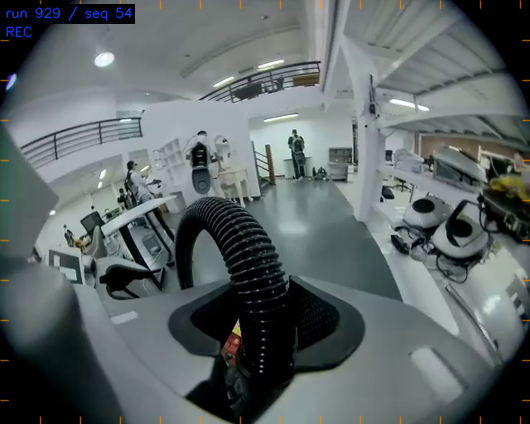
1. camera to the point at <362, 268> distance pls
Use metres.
0.83 metres
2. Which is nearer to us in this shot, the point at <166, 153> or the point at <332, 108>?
The point at <166, 153>
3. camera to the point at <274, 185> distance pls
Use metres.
3.94 metres
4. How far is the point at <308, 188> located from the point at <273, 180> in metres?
1.33 metres
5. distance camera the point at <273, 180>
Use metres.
4.02 metres
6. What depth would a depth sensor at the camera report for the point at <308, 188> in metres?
3.07 metres
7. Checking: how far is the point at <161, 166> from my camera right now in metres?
2.92 metres
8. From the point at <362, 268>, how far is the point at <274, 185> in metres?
3.44 metres
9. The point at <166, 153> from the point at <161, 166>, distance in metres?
0.48 metres
